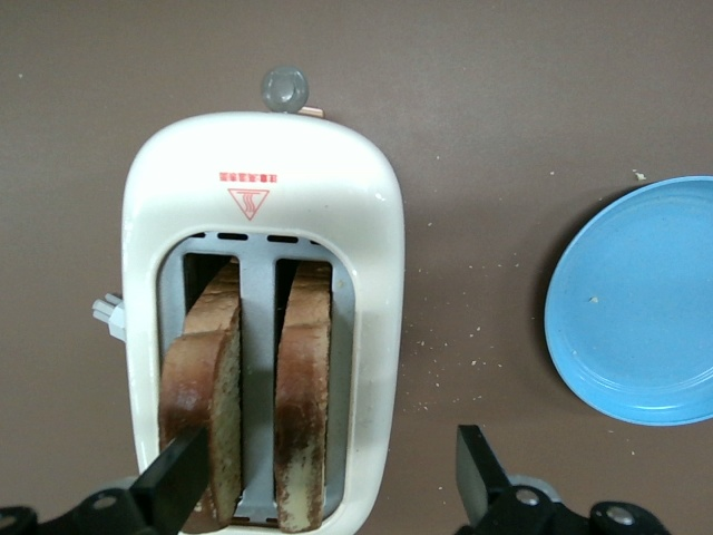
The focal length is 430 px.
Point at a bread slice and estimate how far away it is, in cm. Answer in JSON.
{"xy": [303, 351], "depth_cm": 15.8}
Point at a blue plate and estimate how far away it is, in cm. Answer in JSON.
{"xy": [630, 295], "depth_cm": 34.2}
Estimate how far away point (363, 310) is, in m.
0.188
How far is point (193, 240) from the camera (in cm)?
18.7
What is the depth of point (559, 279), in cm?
32.8
